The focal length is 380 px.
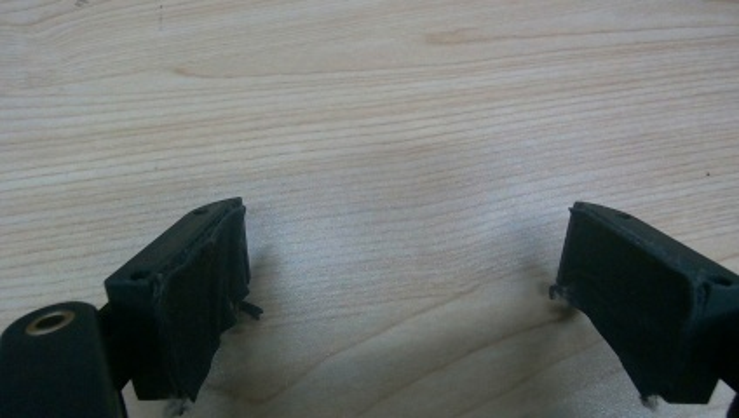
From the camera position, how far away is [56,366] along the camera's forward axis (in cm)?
4.9

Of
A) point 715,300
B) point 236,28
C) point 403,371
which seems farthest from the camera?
point 236,28

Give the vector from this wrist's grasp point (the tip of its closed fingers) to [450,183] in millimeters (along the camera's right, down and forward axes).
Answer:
(15, -15, 3)

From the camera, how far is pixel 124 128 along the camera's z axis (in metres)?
0.124

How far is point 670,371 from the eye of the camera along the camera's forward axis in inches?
2.46

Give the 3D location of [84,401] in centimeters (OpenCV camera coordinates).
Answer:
(-3.4, 2.3, 4.5)

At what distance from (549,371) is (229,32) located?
15.4 centimetres

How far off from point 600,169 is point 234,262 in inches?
4.38

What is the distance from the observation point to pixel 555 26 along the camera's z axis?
146mm

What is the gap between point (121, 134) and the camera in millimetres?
123

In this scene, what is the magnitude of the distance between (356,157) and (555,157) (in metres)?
0.064

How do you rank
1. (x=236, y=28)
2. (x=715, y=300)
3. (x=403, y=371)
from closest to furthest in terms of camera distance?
(x=715, y=300)
(x=403, y=371)
(x=236, y=28)

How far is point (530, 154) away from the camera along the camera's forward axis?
121 millimetres

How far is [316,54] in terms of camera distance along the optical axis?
139 mm

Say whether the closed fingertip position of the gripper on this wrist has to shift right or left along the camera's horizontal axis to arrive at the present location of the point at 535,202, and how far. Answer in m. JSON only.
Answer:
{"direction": "right", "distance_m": 0.040}

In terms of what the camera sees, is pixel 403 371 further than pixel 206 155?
No

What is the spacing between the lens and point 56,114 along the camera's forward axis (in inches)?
4.97

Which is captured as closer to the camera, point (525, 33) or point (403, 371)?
point (403, 371)

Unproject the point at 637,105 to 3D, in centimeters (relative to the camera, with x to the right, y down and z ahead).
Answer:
(9.3, -3.6, 13.0)

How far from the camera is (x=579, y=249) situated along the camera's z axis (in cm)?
8.1

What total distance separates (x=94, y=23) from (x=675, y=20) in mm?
227

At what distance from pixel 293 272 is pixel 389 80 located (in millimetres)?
75

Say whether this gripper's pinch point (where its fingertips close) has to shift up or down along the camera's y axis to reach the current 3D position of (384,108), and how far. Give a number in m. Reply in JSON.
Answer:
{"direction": "up", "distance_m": 0.042}

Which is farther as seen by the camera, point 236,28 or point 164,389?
point 236,28

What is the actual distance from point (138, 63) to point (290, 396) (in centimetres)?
12.6

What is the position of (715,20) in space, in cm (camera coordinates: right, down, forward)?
(13.6, -7.5, 14.9)

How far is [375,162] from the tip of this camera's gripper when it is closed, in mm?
24
